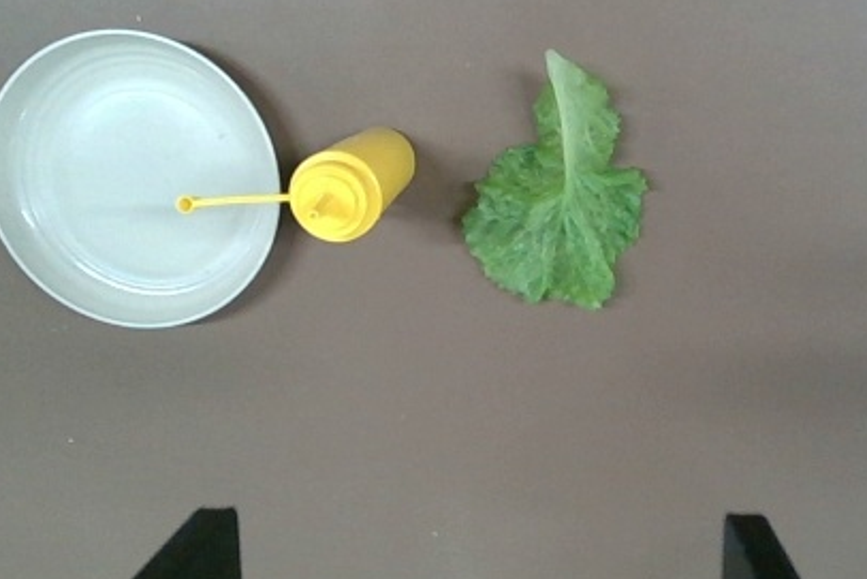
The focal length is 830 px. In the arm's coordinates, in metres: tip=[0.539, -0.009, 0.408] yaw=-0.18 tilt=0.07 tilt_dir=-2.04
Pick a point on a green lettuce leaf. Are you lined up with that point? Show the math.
Green lettuce leaf: at (549, 227)
Where the gripper would land: (532, 214)
Offset right in the image ≈ 0.011 m
Offset up in the image ≈ -0.009 m
Image right, in the arm's axes = (cos(yaw), sin(yaw)) = (cos(-0.18), sin(-0.18)) = (0.984, -0.179)
Image up, in the arm's axes = (-sin(yaw), cos(yaw)) = (0.179, 0.984)
Move = offset right * image right + offset up * image up = 0.011 * (0.984, -0.179) + (-0.009) * (0.179, 0.984) = (0.009, -0.011) m
Target = tip + move = (0.539, -0.009) + (0.009, -0.011) = (0.548, -0.020) m
Distance to move = sqrt(0.009^2 + (-0.011)^2) = 0.014 m
Lined up (within 0.02 m)? 0.014 < 0.02, so yes
